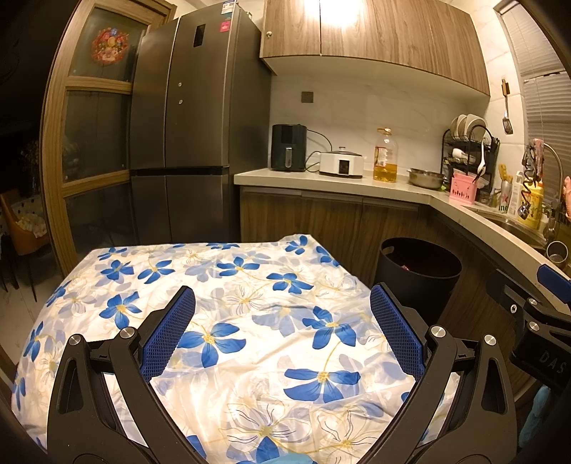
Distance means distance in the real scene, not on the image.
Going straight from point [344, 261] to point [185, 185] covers 91.1cm.
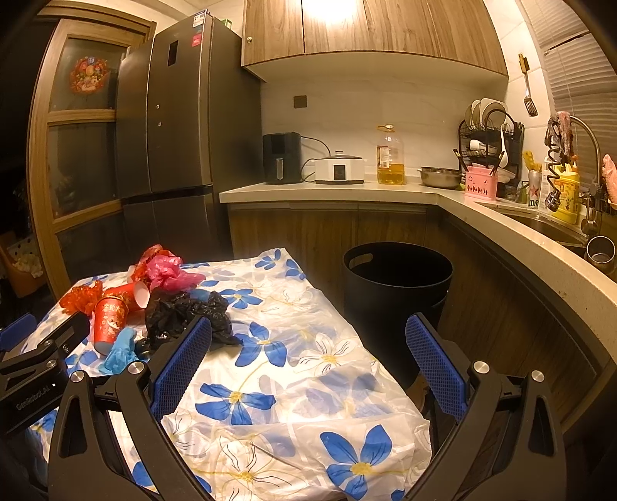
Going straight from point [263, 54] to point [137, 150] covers 86.4cm.
